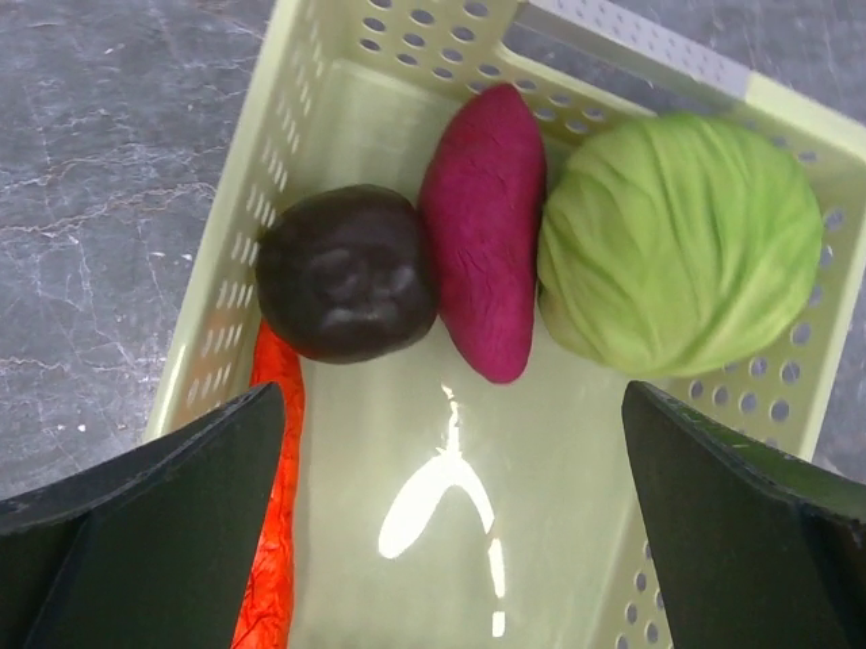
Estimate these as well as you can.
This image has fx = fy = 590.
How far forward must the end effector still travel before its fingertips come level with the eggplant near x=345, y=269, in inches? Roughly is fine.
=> 2
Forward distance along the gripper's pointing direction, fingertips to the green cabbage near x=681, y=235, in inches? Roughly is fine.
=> 2
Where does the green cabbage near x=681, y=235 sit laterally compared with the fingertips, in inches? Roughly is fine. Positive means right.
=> 3
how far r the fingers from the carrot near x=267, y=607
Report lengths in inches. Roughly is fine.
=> 5
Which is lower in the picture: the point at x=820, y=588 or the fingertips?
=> the point at x=820, y=588
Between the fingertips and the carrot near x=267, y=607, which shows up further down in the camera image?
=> the carrot near x=267, y=607
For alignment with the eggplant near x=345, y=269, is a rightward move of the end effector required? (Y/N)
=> N
